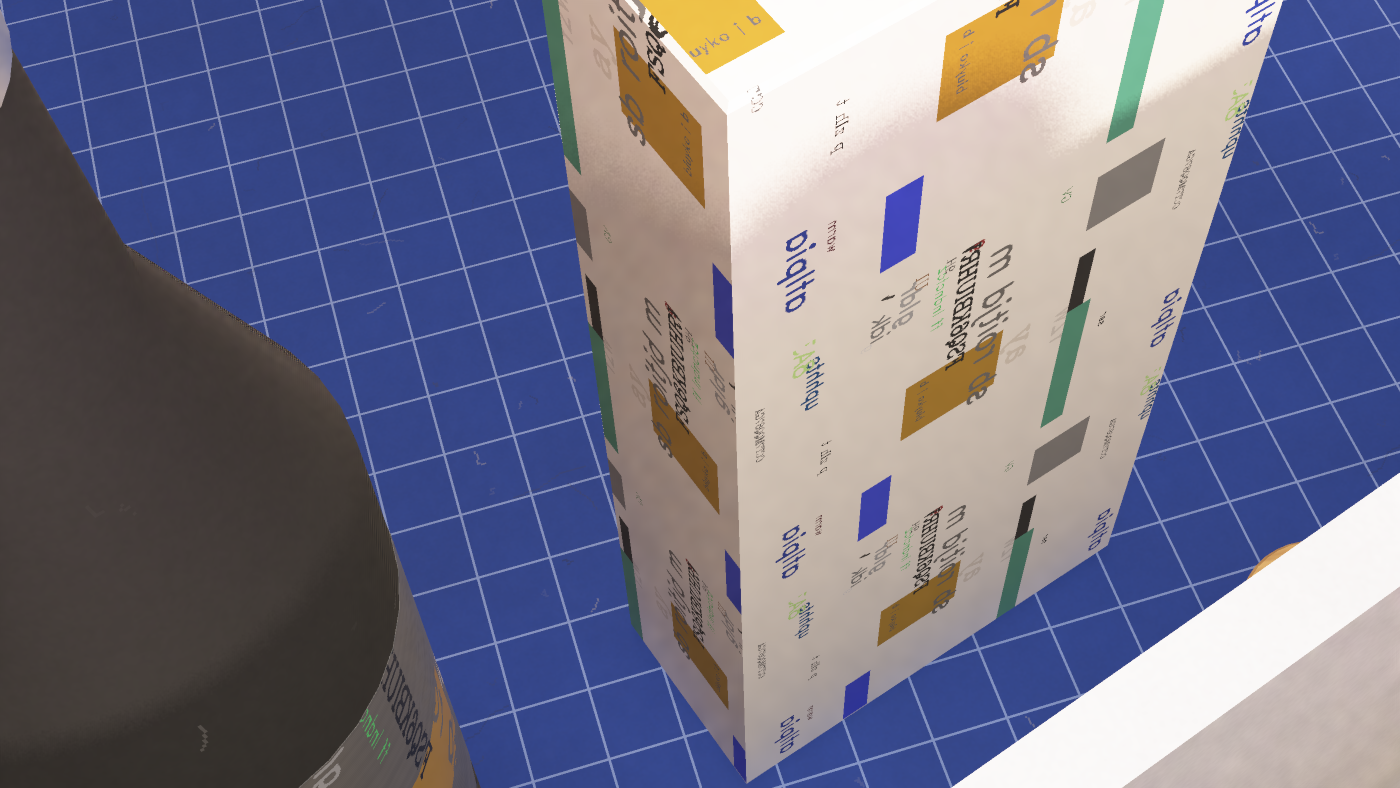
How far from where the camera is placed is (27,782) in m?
0.21

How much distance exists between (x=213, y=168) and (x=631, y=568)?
0.488ft

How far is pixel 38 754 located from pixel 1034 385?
0.492 feet

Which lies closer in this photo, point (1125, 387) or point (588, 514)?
point (1125, 387)

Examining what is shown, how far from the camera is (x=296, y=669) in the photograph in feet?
0.69

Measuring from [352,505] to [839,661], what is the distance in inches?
5.10

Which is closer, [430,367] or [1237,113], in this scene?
[1237,113]

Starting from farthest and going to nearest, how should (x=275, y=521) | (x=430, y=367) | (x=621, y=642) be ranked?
(x=430, y=367) → (x=621, y=642) → (x=275, y=521)

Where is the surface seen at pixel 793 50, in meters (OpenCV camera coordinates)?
(0.009, -0.034, 0.193)

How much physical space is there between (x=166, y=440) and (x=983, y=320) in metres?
0.12

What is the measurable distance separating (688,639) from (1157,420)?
11.3 centimetres

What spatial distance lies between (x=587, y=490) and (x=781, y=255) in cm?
16.9

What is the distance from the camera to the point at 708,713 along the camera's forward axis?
1.129 feet

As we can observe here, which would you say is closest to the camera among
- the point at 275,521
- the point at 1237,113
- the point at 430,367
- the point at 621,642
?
the point at 275,521

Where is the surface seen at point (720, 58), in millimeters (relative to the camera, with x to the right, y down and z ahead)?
(2, -33, 193)

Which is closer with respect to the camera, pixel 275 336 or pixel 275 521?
pixel 275 521

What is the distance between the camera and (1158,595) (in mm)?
364

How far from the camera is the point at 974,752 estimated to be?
1.146ft

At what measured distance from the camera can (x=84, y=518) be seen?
0.610 feet

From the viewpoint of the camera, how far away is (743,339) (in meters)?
0.23

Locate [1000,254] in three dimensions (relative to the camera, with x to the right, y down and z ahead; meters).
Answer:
(0.038, -0.018, 0.249)

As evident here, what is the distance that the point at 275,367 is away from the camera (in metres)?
0.21

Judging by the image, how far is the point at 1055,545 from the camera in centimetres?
35.0
